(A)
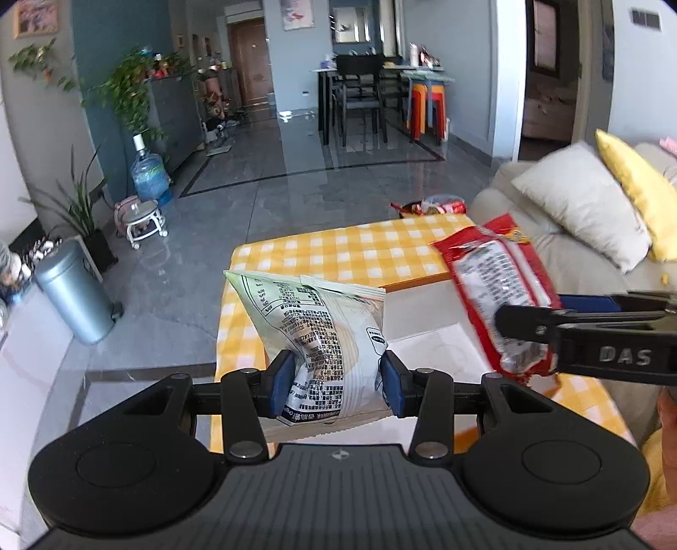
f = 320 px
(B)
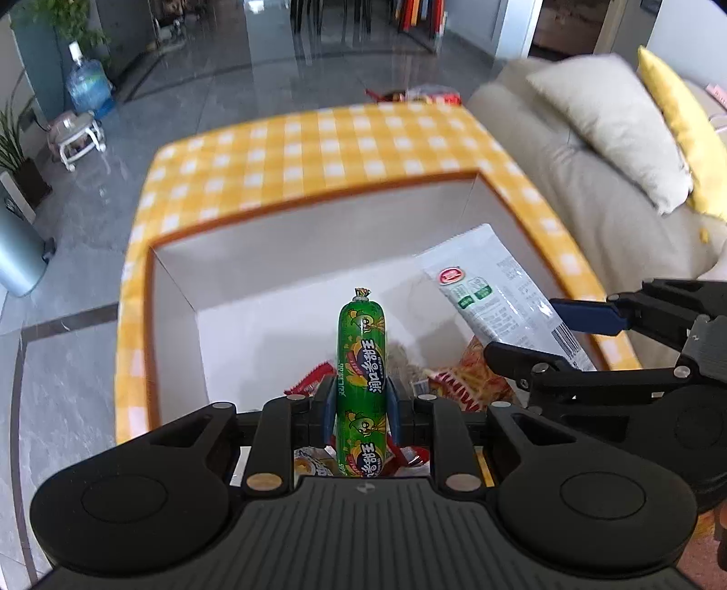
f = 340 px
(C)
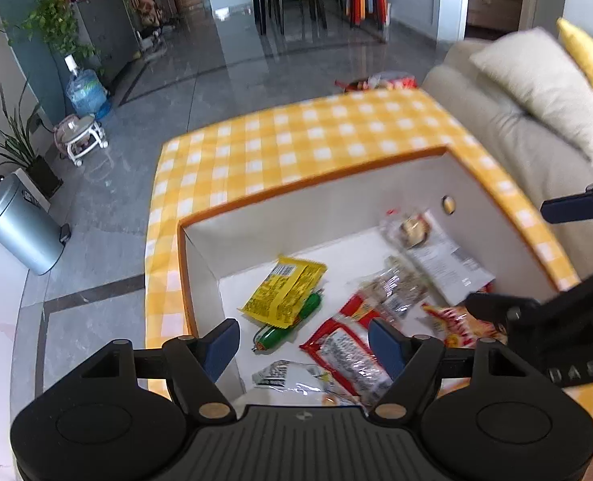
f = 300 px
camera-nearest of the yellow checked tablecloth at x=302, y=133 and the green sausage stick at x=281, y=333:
The green sausage stick.
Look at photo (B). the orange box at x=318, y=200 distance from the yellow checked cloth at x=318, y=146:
0.8 feet.
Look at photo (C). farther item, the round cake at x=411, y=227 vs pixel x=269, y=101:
Pixel x=269, y=101.
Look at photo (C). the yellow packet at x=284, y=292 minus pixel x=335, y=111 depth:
-0.8 feet.
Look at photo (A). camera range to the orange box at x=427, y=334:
1.5 feet.
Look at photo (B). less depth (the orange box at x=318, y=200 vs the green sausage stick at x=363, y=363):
The green sausage stick.
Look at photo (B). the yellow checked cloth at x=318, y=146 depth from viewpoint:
1.5 feet.
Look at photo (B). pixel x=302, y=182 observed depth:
1.4 feet.
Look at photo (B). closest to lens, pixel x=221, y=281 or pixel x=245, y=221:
Pixel x=245, y=221.
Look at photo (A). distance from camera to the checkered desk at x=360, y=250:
2.1 feet.
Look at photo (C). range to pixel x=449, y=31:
5.3 feet.
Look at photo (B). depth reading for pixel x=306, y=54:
5.6 feet.
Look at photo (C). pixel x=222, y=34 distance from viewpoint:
8.2 feet.
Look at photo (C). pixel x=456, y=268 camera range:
0.9 feet.
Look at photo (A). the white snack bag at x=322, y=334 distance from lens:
0.4 feet.
